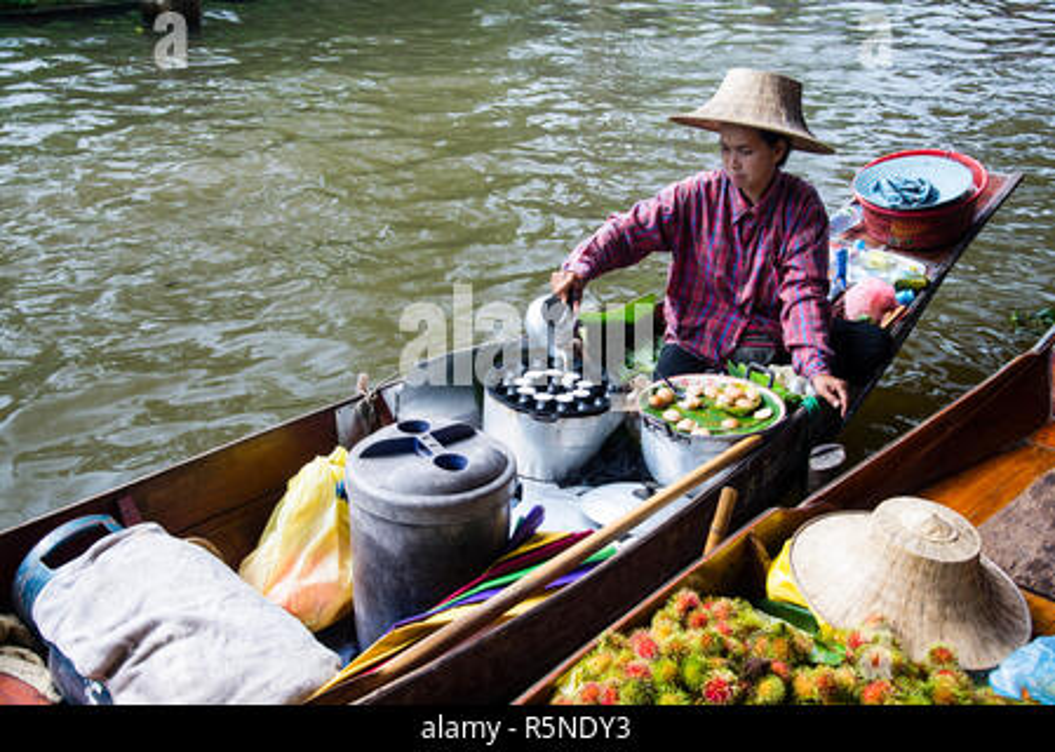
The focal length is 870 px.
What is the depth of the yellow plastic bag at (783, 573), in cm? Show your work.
Edges: (789, 539), (806, 607)
Actual size ≈ 20.7 cm
Size in the image = √((806 - 789)² + (607 - 539)²) = 70 px
Depth = focal length × actual size / size in the image = 870 × 20.7 / 70 = 257.3 cm
